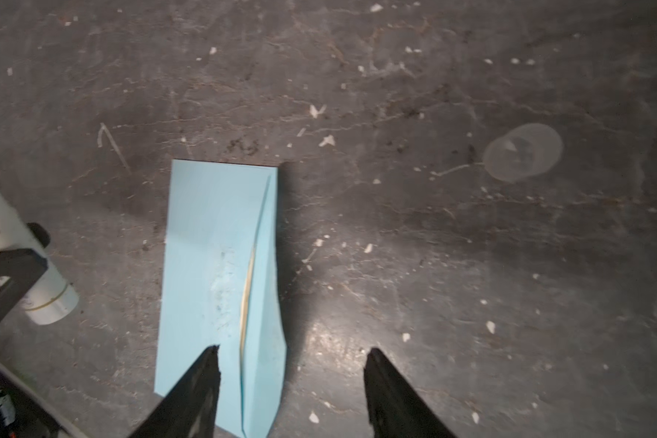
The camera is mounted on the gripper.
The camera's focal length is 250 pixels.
Q: If I slice the image with a vertical cut through the gripper, which piece, left or right, would not contain the envelope?
A: Right
Q: When the envelope is dragged toward the photo's centre, which side of it leads, right or left?
A: Right
